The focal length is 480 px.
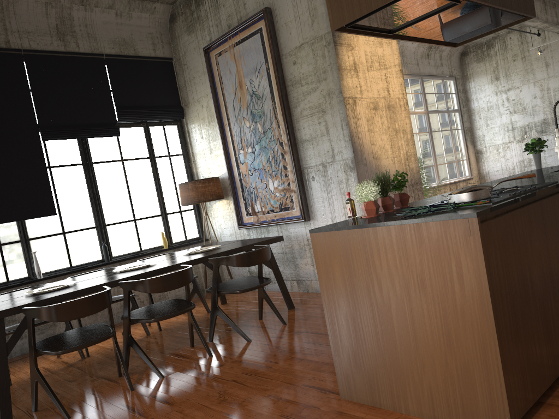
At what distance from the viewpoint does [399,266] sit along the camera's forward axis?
2.95 meters

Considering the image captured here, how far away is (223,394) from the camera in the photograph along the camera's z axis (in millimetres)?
4046

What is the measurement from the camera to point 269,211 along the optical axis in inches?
302

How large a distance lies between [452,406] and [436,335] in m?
0.44

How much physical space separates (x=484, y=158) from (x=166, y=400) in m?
15.0

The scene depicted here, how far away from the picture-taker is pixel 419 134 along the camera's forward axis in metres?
14.4

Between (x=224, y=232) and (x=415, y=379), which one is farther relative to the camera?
(x=224, y=232)

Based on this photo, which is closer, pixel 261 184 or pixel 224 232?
pixel 261 184

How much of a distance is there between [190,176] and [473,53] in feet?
38.2

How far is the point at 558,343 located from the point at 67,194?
691 cm

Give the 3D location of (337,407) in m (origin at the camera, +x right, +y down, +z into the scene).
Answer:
(0.41, 1.28, 3.41)

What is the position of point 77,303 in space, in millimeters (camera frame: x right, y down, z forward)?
(-1747, 676, 4190)

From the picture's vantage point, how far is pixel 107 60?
8120 millimetres

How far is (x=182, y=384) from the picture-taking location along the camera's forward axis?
4461mm

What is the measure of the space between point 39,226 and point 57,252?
474mm

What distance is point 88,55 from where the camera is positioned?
25.9 feet

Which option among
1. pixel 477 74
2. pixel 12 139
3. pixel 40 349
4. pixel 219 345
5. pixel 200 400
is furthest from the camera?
pixel 477 74

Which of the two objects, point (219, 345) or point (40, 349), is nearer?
point (40, 349)

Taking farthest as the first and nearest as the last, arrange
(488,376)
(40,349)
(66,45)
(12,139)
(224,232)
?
(224,232) → (66,45) → (12,139) → (40,349) → (488,376)

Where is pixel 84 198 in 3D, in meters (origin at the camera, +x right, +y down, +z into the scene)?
(-3.13, -0.43, 7.76)

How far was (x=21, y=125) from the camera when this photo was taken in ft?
23.5

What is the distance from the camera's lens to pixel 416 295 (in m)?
2.90

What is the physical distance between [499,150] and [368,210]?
14.2m
